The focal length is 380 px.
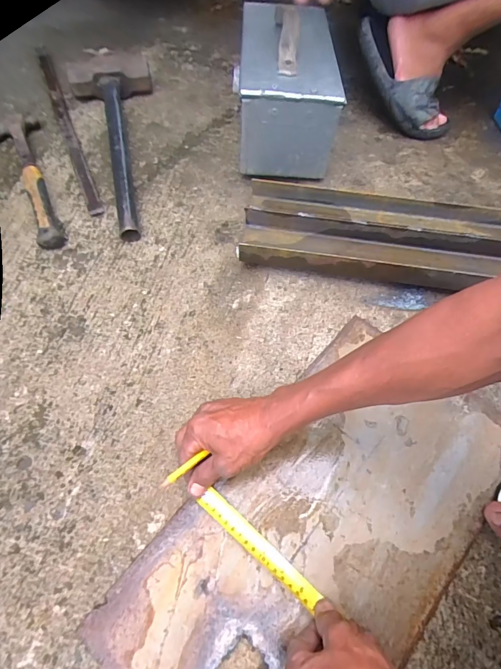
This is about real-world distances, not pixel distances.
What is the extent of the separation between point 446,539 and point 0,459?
514 mm

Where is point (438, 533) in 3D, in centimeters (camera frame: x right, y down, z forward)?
(20.6, 21.8, 42.1)

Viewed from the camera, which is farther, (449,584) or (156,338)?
(156,338)

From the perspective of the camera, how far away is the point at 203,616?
383 mm

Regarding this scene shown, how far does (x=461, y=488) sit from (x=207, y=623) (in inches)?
12.32

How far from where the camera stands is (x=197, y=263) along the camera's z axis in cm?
58.7

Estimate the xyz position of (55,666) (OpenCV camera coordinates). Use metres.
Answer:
(-0.187, 0.318, 0.368)

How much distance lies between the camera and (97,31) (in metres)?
0.738

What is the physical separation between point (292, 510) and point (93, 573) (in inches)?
8.73

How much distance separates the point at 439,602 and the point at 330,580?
4.49 inches

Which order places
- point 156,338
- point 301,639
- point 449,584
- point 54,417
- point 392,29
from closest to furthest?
point 301,639
point 449,584
point 54,417
point 156,338
point 392,29

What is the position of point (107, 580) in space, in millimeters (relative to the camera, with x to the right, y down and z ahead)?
(-151, 258, 404)

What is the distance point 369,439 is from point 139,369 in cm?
30.8

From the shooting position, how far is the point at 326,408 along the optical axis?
0.361 metres

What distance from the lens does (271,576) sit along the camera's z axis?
0.401m

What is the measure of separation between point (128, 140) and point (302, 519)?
0.644 meters

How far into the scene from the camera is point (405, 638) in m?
0.378

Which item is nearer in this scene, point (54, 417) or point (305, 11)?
point (54, 417)

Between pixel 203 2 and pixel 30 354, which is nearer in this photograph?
pixel 30 354

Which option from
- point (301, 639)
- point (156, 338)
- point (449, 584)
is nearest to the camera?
point (301, 639)

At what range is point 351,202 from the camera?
2.011ft

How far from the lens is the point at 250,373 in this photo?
0.514m

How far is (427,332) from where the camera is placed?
323 mm
